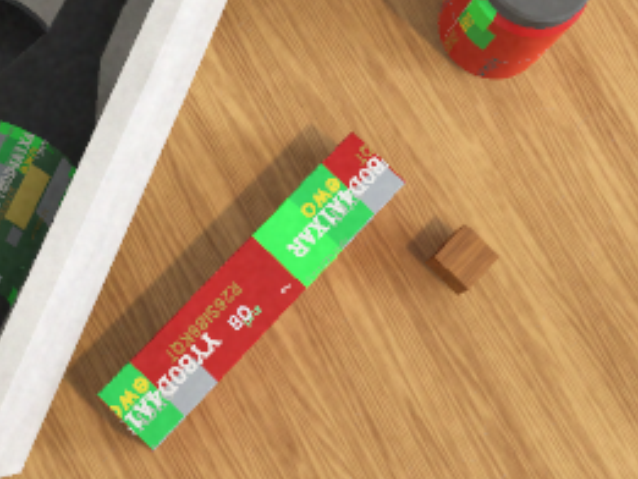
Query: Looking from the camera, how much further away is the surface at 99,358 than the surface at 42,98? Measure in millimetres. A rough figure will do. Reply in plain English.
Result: It's 107 mm deeper.
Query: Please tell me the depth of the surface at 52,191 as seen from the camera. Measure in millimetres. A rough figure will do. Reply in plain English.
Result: Close to 615 mm.
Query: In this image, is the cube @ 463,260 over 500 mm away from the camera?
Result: yep
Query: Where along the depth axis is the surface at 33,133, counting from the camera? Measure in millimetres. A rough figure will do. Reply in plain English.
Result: 607 mm, roughly.
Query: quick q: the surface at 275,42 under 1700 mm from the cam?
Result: yep
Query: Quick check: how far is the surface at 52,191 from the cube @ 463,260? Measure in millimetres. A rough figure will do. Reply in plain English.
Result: Roughly 243 mm in a straight line.
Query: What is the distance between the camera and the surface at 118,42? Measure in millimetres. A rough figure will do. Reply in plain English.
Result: Depth: 745 mm.
